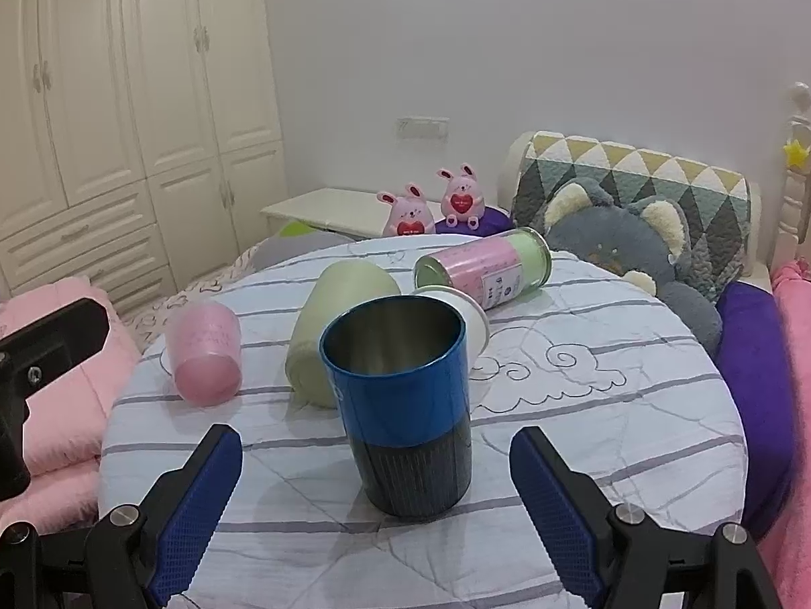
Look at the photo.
(1) Before I do anything, I need to know how wide the blue metal cup at (394, 356) is.
Solution: ~5.9 centimetres
(2) Which of the blue metal cup at (394, 356) and the pink cup at (204, 332) is at the greater distance from the camera?
Solution: The pink cup
